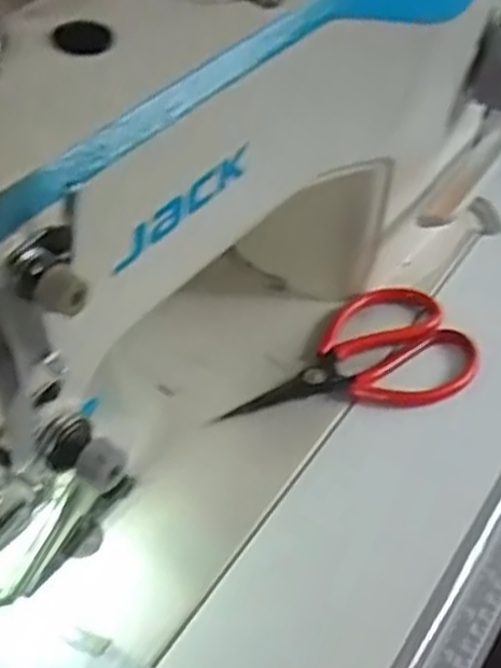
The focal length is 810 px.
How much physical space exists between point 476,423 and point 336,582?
151 millimetres

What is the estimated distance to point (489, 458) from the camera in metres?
0.57

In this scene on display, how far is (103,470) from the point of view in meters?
0.29

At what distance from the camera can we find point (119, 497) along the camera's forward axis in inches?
16.59

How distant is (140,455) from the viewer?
0.44 metres

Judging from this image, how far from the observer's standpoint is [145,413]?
1.497ft

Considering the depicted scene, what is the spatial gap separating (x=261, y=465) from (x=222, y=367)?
7.3cm

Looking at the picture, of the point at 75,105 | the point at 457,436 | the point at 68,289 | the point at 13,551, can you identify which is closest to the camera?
the point at 68,289

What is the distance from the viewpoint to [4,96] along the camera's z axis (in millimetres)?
259

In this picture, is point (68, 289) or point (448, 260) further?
point (448, 260)

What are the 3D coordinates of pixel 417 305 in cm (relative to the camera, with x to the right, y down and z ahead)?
(10.8, -1.8, 52.3)

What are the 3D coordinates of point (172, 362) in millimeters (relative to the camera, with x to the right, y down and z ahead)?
(-46, 18, 489)

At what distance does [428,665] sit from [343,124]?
0.27 metres

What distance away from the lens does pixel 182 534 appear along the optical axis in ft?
1.35

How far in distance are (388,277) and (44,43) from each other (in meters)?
0.33

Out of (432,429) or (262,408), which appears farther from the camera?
(432,429)

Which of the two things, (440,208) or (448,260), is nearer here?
(440,208)

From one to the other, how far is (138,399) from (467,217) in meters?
0.28

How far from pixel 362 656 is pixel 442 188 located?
324 mm

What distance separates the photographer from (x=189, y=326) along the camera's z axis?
0.51 m

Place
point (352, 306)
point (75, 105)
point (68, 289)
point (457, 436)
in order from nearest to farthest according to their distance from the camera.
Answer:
point (68, 289) → point (75, 105) → point (352, 306) → point (457, 436)

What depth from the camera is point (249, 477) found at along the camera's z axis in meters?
0.44

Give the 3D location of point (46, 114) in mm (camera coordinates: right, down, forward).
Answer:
(-63, -67, 259)
